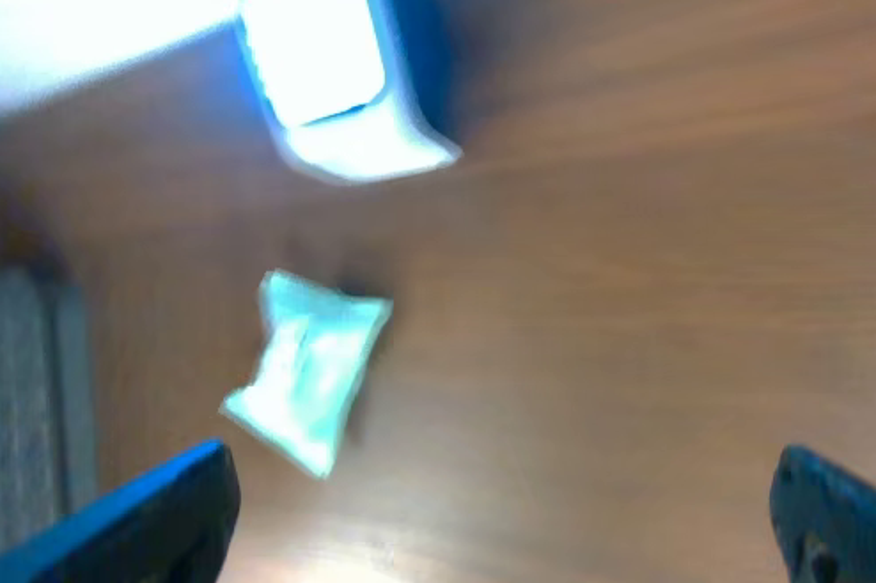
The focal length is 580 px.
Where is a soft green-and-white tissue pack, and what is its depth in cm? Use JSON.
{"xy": [323, 321], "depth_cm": 36.8}
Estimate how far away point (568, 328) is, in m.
0.329
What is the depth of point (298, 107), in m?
0.334
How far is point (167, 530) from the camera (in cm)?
7.6
